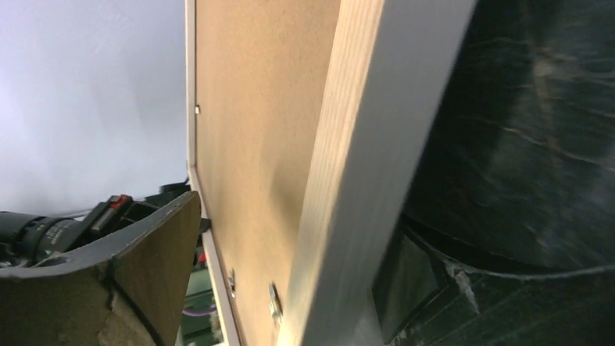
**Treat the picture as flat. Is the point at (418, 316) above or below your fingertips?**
below

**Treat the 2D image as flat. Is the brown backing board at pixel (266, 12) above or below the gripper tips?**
above

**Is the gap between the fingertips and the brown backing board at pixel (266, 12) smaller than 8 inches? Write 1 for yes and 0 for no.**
1

